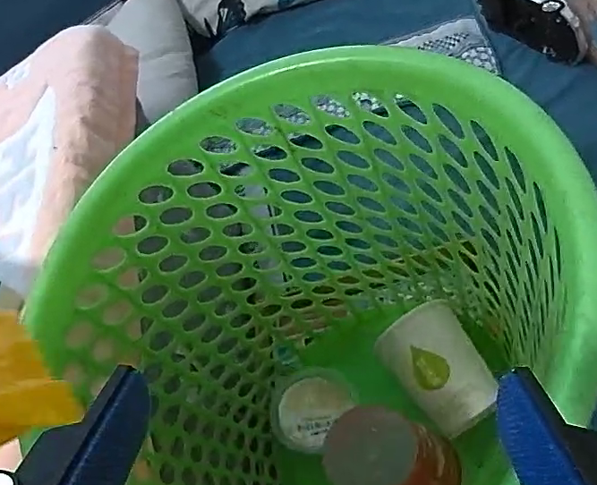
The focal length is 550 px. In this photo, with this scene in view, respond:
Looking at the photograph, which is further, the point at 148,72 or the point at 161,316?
the point at 148,72

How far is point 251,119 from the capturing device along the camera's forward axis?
1.013 feet

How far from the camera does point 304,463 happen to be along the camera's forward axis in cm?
39.2

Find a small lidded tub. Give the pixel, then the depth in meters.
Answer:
(314,409), 0.401 meters

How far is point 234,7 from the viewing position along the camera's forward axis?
0.987 m

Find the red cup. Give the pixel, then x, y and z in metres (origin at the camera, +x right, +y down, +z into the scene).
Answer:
(394, 463), at (0.050, 0.118, 0.275)

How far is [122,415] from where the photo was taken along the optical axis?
0.100 meters

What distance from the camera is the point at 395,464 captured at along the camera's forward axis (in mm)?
274

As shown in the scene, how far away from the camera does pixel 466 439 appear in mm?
352

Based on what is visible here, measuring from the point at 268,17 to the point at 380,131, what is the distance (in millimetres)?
782

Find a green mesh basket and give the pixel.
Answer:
[577, 225]

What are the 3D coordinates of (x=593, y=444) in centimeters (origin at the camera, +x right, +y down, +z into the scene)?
(5.1, 3.6, 8.2)

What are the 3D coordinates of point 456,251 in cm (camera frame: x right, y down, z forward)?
(10.0, 0.6, 34.2)

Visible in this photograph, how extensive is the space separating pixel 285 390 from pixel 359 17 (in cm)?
67.8

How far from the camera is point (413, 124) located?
274 mm

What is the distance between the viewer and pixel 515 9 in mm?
635

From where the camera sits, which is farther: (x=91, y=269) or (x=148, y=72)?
(x=148, y=72)

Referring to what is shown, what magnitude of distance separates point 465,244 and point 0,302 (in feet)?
0.909

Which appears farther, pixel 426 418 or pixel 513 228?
pixel 426 418

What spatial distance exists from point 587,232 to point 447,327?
0.200 metres

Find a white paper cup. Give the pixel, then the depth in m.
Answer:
(434, 369), 0.346 m
